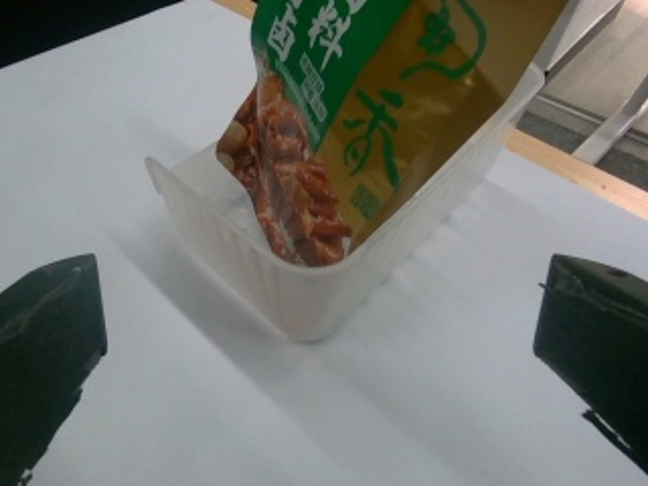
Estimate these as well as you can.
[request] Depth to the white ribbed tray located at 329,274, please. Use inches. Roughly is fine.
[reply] 7
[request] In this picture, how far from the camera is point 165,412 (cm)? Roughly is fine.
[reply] 23
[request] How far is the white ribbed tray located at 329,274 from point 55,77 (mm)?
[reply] 400
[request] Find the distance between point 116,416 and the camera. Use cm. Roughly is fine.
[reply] 23
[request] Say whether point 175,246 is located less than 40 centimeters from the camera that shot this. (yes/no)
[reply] yes
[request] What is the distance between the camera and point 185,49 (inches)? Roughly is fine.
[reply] 18
